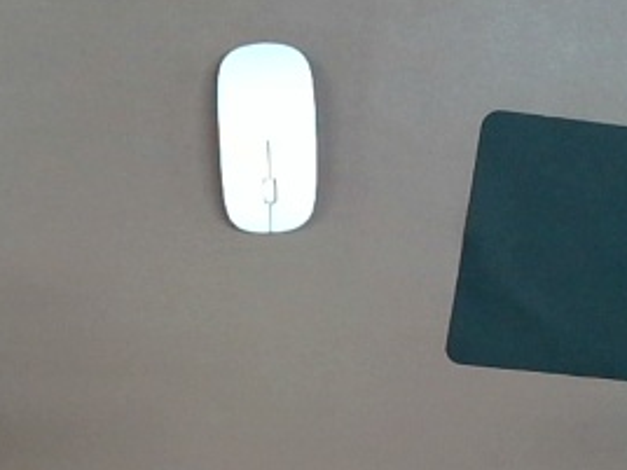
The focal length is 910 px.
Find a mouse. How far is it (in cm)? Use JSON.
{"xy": [267, 94], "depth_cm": 53.7}
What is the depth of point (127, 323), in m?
0.583
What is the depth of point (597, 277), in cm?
58.8
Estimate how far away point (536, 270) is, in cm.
58.5
